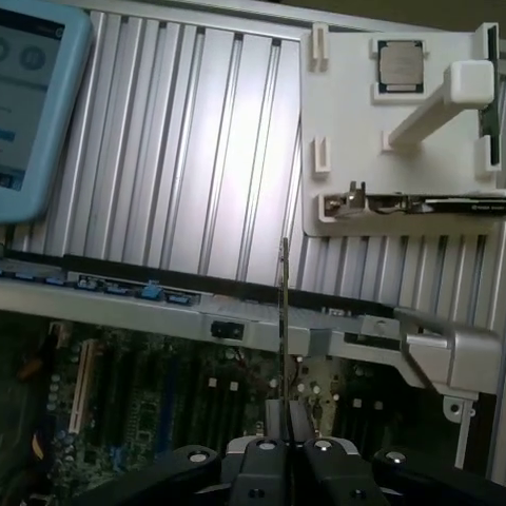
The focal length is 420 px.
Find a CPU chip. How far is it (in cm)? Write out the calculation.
Position in the image: (399, 62)
Endpoints: (401, 40), (401, 93)
Size in pixels = 93 − 40 = 53 px
True size ≈ 5.4 cm
Depth = focal length × true size / size in pixels = 420 × 5.4 / 53 = 42.8 cm
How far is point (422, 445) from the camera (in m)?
0.321
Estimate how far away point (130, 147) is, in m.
0.420
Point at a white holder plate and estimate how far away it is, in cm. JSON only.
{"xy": [352, 137], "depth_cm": 41.8}
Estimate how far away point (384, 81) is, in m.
0.407
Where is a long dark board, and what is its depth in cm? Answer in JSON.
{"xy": [447, 203], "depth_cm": 34.4}
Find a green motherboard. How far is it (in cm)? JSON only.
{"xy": [139, 395], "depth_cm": 39.8}
